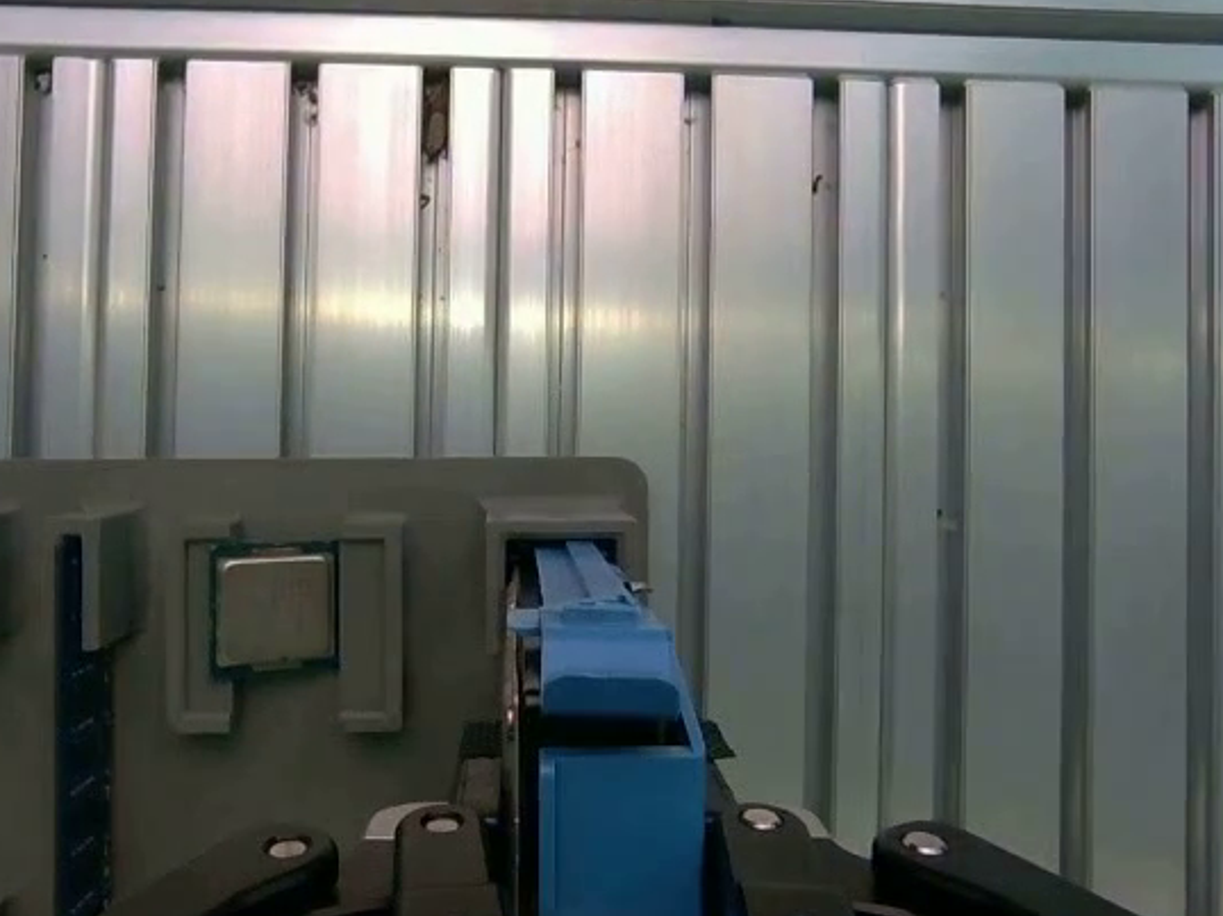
For the small silver chip @ (273, 592), the width is 3 cm.
Of the blue bracket @ (624, 808) and the small silver chip @ (273, 592), the camera is closer to the blue bracket.
